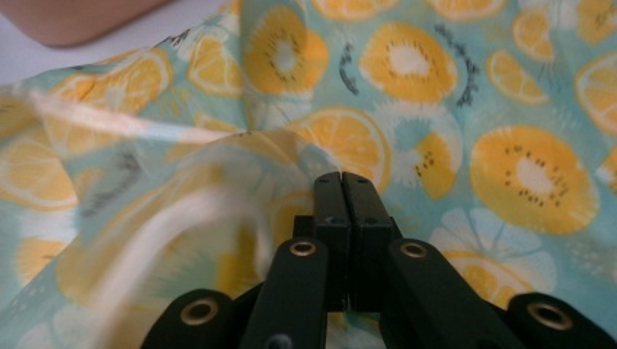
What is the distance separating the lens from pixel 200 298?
62 millimetres

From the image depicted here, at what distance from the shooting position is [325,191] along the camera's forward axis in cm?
9.5

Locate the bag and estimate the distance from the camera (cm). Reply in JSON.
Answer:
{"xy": [526, 166], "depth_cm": 13.7}

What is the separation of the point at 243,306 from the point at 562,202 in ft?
0.444

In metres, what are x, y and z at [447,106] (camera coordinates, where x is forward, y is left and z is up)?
(0.152, -0.067, 0.033)

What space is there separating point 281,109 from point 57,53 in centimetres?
13.8

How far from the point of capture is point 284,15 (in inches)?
6.85

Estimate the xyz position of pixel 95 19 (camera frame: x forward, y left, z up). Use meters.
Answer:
(0.178, 0.121, 0.088)

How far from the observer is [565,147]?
0.140 m

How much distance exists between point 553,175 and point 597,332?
0.103 meters

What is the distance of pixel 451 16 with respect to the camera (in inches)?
6.84

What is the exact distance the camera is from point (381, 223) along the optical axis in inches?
3.07

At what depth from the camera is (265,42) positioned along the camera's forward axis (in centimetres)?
16.5

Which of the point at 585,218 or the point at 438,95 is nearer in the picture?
the point at 585,218

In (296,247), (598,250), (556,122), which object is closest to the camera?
(296,247)

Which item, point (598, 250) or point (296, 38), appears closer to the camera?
point (598, 250)

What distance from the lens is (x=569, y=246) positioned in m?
0.123

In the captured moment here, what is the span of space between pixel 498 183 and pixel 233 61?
0.434ft
